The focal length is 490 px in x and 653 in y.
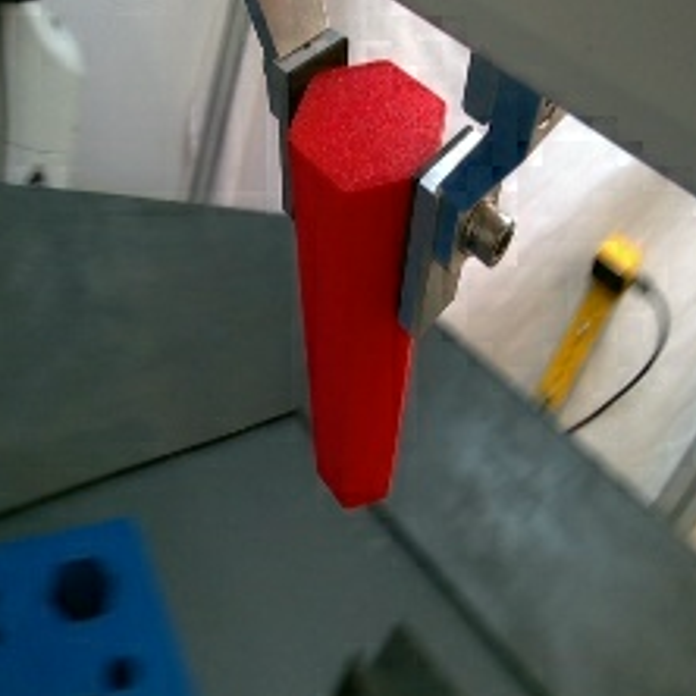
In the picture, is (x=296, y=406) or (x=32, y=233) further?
(x=296, y=406)

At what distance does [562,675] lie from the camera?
50.7cm

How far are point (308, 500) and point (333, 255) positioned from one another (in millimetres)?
457

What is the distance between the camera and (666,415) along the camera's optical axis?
2.067 feet

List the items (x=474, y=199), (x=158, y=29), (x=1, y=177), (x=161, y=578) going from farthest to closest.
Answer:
(x=158, y=29) → (x=1, y=177) → (x=161, y=578) → (x=474, y=199)

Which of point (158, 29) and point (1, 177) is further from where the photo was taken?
point (158, 29)

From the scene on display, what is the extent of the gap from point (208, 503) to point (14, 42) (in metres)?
0.40

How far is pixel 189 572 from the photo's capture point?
0.43m

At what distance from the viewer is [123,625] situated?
1.043ft

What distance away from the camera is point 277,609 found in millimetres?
443

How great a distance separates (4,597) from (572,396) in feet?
2.17

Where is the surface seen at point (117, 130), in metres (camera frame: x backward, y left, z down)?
(-0.938, 0.451, -0.320)

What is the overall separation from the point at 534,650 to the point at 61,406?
1.646 feet

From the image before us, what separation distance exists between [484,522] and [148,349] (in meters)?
0.40

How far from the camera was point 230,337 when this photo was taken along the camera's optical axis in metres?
0.59

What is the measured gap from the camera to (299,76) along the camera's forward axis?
13.6 centimetres

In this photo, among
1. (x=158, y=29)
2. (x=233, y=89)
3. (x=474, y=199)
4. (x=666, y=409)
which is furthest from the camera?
(x=233, y=89)

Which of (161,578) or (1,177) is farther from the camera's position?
(1,177)

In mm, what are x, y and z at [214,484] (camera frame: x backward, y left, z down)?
(-518, 142, 109)

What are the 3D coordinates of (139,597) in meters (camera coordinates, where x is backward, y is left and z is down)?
(-0.336, 0.145, 0.130)

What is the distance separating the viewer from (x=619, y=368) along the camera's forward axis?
66.1 centimetres

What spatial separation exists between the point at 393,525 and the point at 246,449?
18.9cm

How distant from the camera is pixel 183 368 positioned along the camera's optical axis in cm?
53.0
